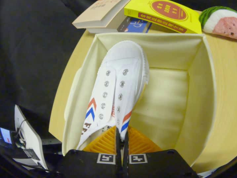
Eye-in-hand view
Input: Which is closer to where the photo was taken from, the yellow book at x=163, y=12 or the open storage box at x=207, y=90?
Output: Should be the open storage box.
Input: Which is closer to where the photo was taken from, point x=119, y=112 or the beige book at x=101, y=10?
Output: Should be point x=119, y=112.
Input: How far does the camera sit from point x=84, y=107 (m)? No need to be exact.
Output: Roughly 0.18 m.
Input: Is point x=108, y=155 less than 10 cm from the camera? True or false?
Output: True
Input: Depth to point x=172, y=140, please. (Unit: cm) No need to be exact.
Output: 21 cm from the camera.
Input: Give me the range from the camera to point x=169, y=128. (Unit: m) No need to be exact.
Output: Its depth is about 0.22 m.
